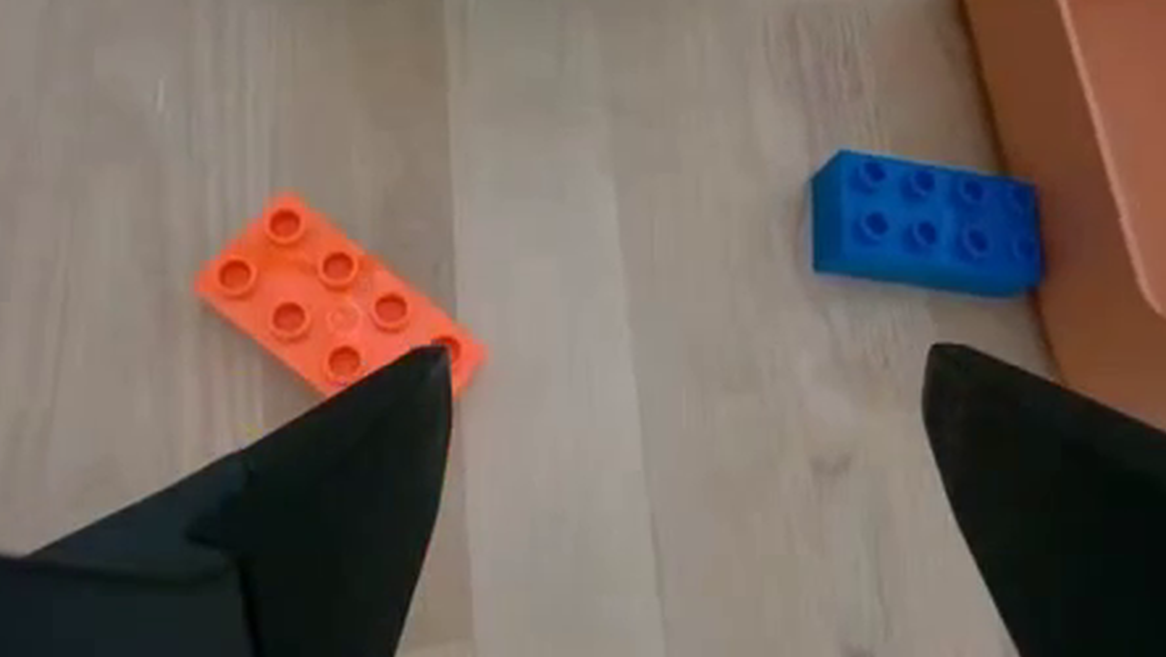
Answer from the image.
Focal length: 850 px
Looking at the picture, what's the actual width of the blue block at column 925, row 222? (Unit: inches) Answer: I'd say 1.4 inches.
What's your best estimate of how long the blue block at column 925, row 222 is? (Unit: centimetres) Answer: About 6.6 centimetres, I think.
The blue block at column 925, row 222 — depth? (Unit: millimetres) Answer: Estimated at 237 millimetres.
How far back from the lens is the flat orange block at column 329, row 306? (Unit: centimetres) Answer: It's about 19.4 centimetres away.
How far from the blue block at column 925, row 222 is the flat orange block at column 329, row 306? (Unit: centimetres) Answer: Roughly 16.0 centimetres in a straight line.
